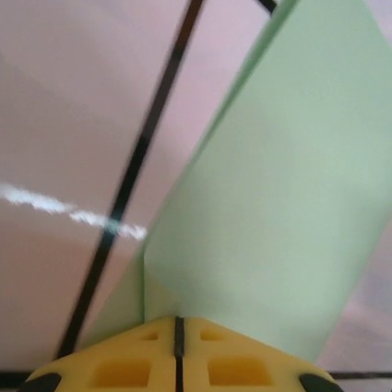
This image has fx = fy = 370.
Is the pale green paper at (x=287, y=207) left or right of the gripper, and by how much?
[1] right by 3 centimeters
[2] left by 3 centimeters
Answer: 1
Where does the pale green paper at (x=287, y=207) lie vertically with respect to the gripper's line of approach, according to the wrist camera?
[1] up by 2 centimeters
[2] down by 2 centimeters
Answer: 1
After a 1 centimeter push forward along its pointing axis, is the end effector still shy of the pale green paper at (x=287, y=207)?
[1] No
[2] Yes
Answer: 2
